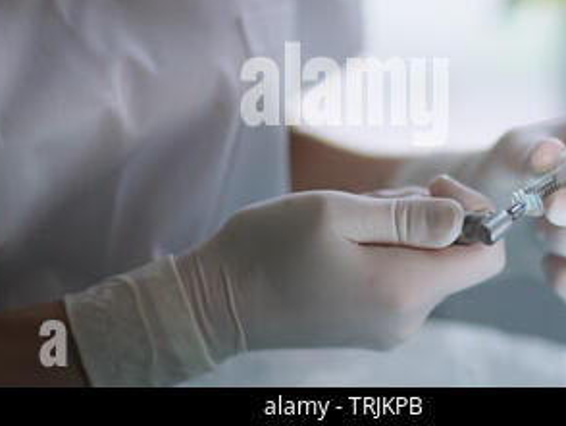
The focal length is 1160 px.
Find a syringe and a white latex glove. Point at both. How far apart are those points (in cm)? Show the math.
Syringe: at (538, 189), depth ≈ 52.8 cm
White latex glove: at (287, 284), depth ≈ 53.8 cm
Offset across the image ≈ 12.2 cm
Depth offset = 53.8 - 52.8 = 1.0 cm
Distance = √(offset across the image² + depth offset²) = √(12.2² + 1.0²) = 12.2 cm
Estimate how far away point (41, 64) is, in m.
0.548
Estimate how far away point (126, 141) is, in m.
0.568
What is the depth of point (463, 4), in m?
0.652
